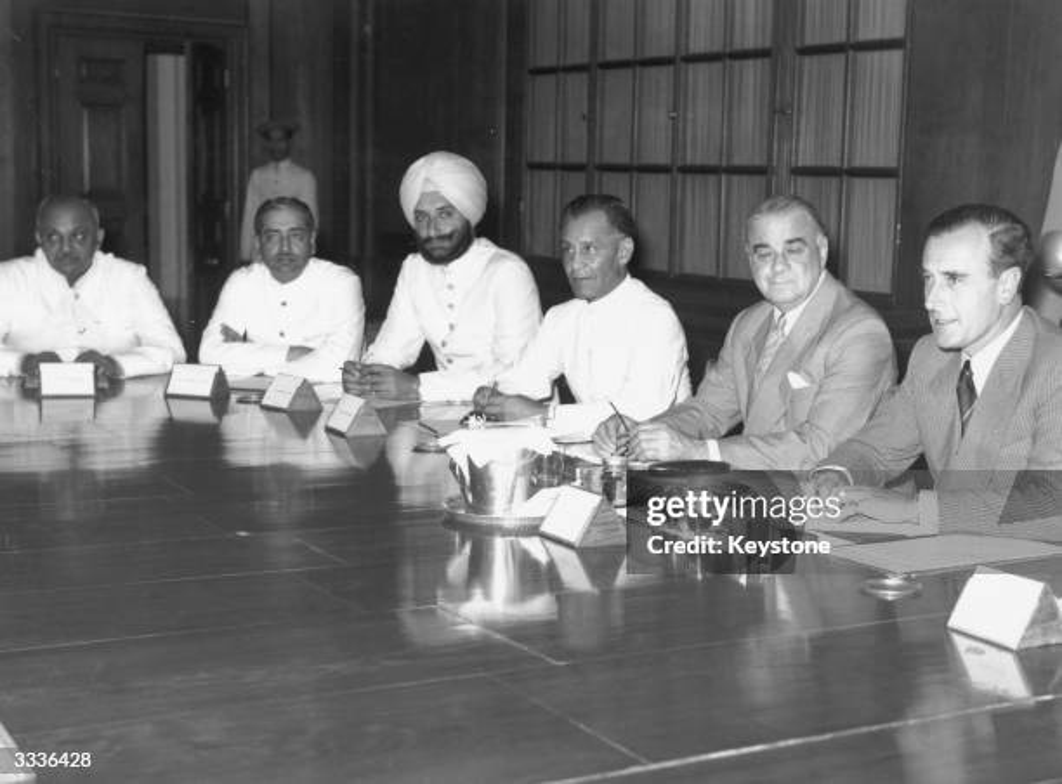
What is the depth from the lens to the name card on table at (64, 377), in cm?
428.1
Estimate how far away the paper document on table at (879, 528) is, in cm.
257.0
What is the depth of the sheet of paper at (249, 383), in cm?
463.7
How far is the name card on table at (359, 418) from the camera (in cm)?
368.4
